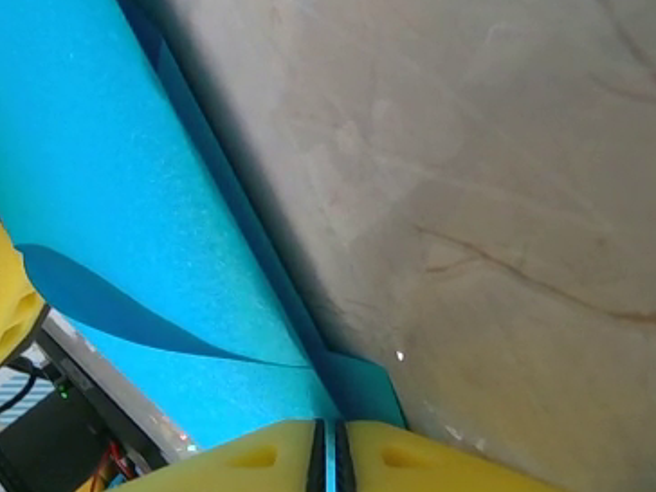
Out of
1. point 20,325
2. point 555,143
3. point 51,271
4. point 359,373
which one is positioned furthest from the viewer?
point 20,325

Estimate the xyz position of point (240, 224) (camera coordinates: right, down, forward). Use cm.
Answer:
(-1.0, -0.3, 8.4)

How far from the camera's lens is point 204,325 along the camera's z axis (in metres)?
0.103

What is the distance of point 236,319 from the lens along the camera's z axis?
0.095 metres

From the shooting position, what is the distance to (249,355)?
3.93 inches

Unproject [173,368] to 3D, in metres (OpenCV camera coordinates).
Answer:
(-0.028, 0.022, 0.132)

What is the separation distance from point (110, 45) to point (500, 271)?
0.153 ft

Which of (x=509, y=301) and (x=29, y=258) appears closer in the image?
(x=509, y=301)

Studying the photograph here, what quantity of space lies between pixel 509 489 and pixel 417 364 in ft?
0.051

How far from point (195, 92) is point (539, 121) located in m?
0.045

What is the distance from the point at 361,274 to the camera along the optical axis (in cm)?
7.6

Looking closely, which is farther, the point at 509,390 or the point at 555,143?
the point at 509,390

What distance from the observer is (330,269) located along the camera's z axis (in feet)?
0.265

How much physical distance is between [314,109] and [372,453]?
0.040 metres

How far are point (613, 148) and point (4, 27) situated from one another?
3.05 inches

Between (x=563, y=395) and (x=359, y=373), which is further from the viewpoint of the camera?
(x=359, y=373)

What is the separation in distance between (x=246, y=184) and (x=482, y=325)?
0.034 metres

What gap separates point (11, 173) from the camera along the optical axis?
12.0 centimetres

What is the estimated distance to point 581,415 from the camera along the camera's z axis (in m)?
0.062

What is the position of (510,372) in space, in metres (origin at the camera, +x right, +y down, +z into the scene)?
(0.017, 0.011, 0.066)

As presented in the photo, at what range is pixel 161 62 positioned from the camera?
0.075 m

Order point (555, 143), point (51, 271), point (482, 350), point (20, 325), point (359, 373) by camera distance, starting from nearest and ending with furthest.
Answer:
point (555, 143) < point (482, 350) < point (359, 373) < point (51, 271) < point (20, 325)

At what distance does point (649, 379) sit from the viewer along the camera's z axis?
0.170ft
